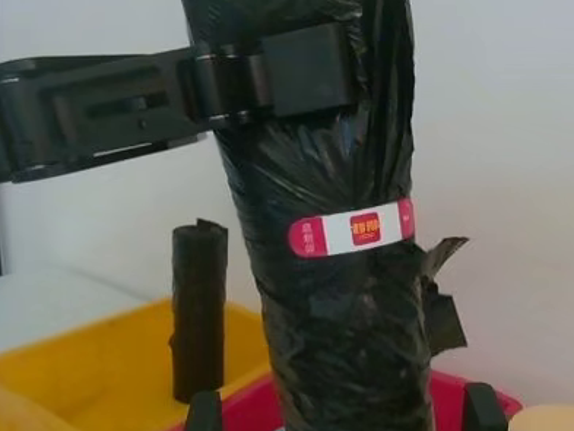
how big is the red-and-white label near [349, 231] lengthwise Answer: 33 millimetres.
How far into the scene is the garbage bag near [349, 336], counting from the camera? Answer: 149 millimetres.
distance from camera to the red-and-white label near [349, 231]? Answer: 143 millimetres.
